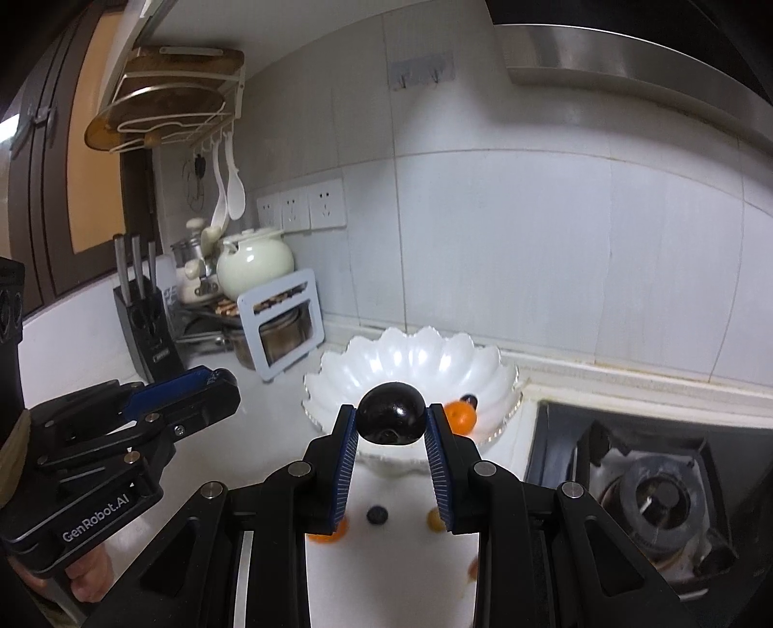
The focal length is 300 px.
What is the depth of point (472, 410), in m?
0.34
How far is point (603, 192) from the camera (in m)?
0.29
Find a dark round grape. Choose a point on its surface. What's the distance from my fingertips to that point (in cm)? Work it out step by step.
Where the fingertips would meet: at (392, 414), depth ≈ 12.9 cm
Dark round grape: at (390, 415), depth ≈ 11.2 cm
Ahead = object depth - fingertip depth = 11.2 - 12.9 = -1.7 cm
Right of the fingertips ≈ -0.1 cm
Down from the fingertips ≈ -0.5 cm
Distance = sqrt(ahead^2 + right^2 + down^2) = sqrt((-1.7)^2 + (-0.1)^2 + (-0.5)^2) = 1.8 cm
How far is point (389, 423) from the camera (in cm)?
11.1
